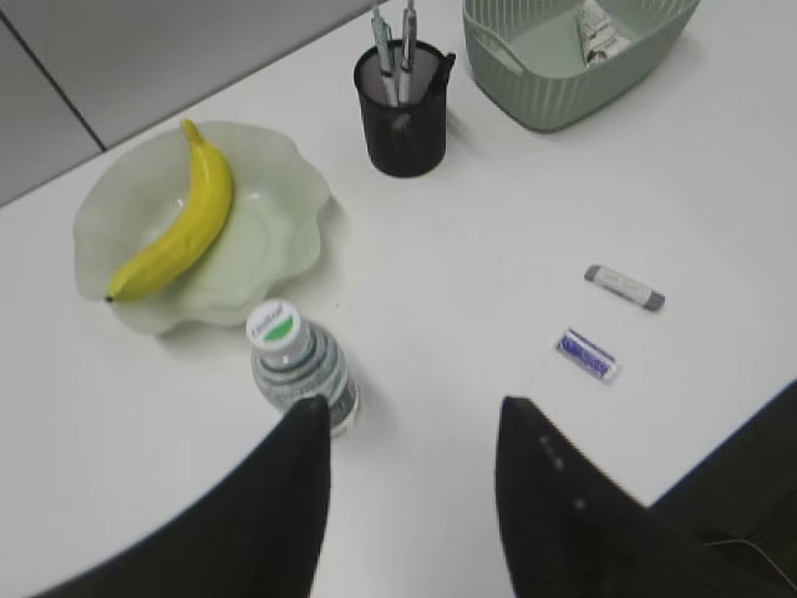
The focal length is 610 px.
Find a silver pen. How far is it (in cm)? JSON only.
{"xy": [411, 19], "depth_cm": 49.9}
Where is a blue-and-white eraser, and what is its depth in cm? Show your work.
Position in the image: (582, 351)
Edge pixels: (562, 338), (615, 374)
Apparent size = √((615 - 562)² + (374 - 338)²) = 64 px
Real size ≈ 4.8 cm
Distance from the camera = focal length · real size / apparent size = 610 · 4.8 / 64 = 45.8 cm
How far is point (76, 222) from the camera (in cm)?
52.6
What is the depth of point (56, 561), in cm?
45.1
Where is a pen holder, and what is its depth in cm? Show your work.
Position in the image: (405, 136)
Edge pixels: (362, 116), (445, 105)
Apparent size = √((445 - 362)² + (116 - 105)²) = 84 px
Real size ≈ 7.2 cm
Distance from the camera = focal length · real size / apparent size = 610 · 7.2 / 84 = 52.3 cm
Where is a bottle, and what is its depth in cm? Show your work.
Position in the image: (297, 358)
Edge pixels: (275, 404), (327, 332)
Apparent size = √((327 - 275)² + (404 - 332)²) = 89 px
Real size ≈ 5.6 cm
Distance from the camera = focal length · real size / apparent size = 610 · 5.6 / 89 = 38.4 cm
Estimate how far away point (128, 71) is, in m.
0.58
